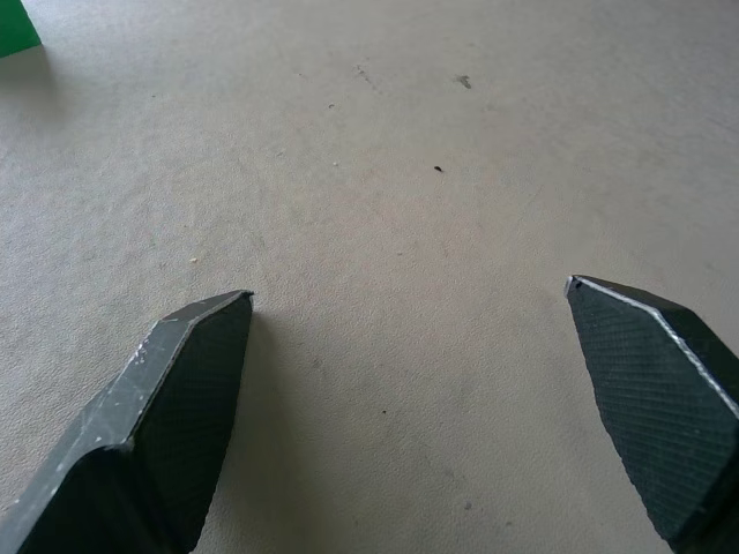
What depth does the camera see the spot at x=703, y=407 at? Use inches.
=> Around 2.4 in.
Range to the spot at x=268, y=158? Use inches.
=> I'd say 5.2 in.
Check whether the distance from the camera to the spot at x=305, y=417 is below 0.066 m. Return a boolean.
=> false
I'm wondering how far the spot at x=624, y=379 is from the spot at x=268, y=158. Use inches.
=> Just about 4.2 in.
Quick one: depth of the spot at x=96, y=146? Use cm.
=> 12.7 cm or so.
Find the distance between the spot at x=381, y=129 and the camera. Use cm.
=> Close to 14.6 cm.
